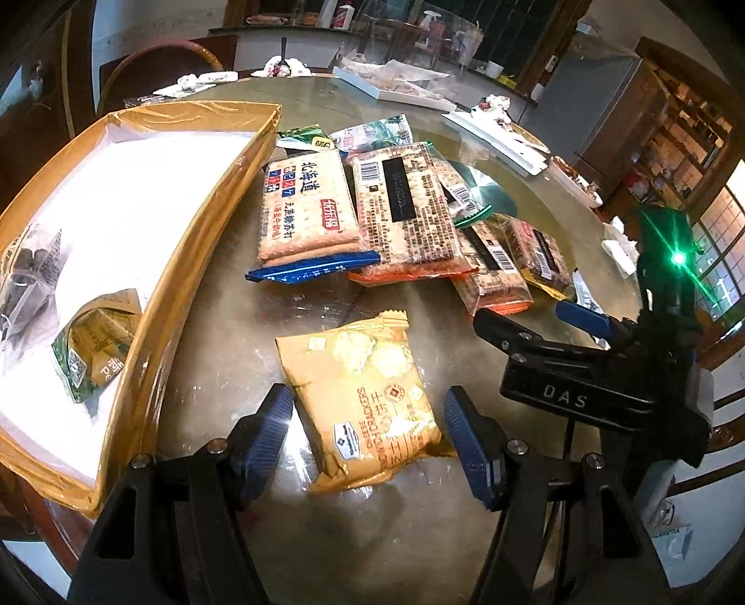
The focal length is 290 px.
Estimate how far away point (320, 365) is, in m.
0.114
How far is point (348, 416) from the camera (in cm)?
10.3
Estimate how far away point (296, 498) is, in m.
0.128
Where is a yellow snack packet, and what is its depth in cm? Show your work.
Location: (355, 379)
Opposite edges: (306, 416), (422, 387)
Apparent size = √((422 - 306)² + (416 - 387)²) = 120 px
Real size ≈ 4.7 cm
Depth = focal length · real size / apparent size = 290 · 4.7 / 120 = 11.4 cm
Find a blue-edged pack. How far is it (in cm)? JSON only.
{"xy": [308, 231], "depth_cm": 14.4}
